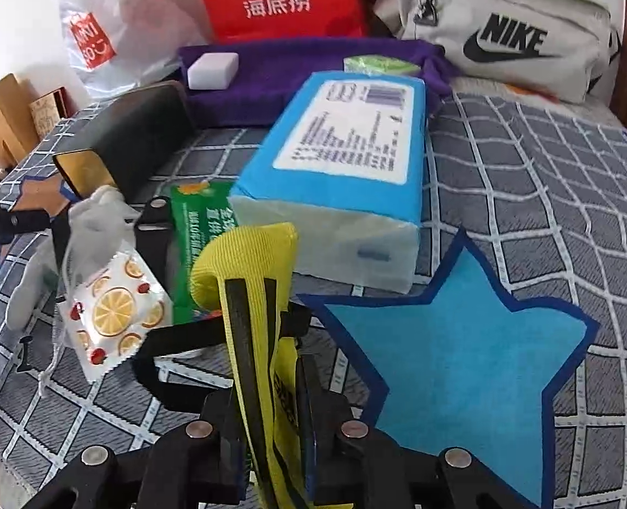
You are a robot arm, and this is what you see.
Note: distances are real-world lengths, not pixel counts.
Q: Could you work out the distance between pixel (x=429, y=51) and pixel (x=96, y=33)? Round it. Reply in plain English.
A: Around 46cm, point to point.
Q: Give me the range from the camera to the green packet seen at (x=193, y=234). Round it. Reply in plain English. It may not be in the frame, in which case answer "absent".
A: Around 19cm.
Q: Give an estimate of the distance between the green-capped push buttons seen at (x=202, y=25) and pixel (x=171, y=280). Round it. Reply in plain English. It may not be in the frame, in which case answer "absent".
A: absent
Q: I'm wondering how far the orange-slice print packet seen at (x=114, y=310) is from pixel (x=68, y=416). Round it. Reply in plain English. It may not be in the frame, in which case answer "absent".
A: Approximately 7cm.
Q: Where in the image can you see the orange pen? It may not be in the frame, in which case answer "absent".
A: absent
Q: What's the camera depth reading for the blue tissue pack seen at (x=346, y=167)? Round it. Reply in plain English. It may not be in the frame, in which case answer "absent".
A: It's about 15cm away.
